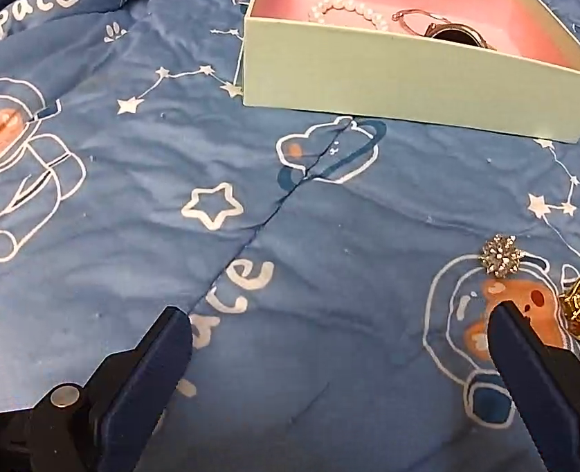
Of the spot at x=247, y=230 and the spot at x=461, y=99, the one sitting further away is the spot at x=461, y=99.
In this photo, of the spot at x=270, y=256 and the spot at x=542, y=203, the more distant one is the spot at x=542, y=203.
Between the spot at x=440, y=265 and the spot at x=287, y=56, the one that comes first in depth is the spot at x=440, y=265.
